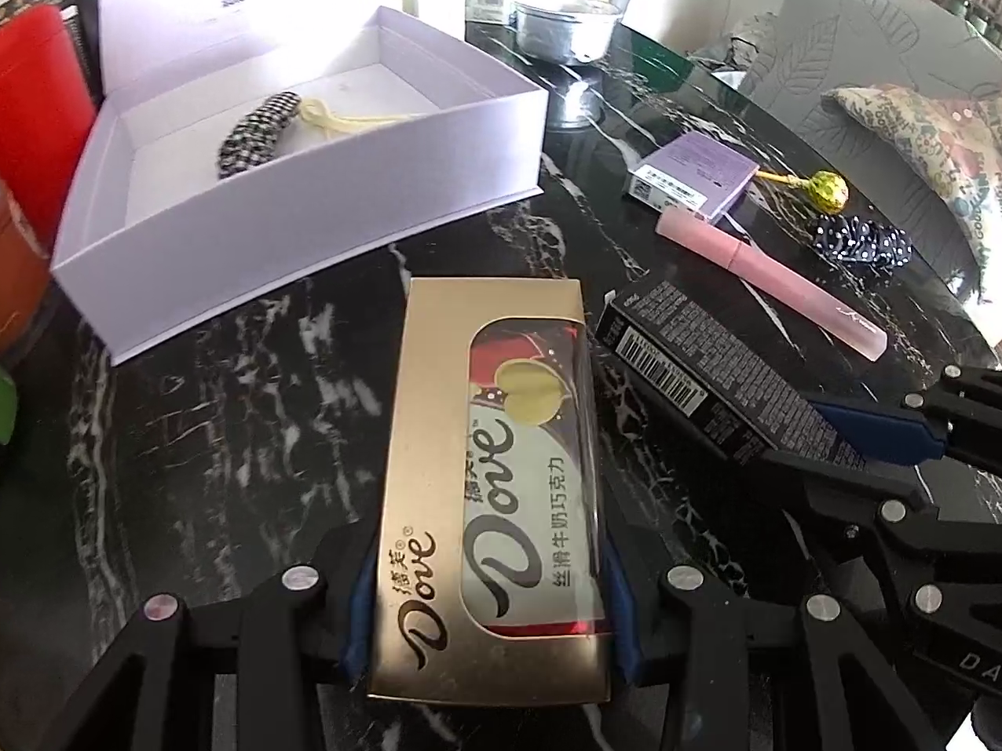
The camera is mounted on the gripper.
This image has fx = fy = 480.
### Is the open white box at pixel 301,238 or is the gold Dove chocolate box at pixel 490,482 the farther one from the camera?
open white box

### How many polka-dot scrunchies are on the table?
Just one.

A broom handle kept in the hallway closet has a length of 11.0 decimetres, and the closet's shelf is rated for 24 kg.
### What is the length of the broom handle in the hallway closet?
The broom handle is 11.0 decimetres long.

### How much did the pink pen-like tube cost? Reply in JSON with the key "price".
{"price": "can't tell from the photo"}

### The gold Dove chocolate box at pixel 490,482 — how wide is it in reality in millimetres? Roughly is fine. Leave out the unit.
43

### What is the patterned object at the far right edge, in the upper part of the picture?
It is a cushion with a colourful floral pattern.

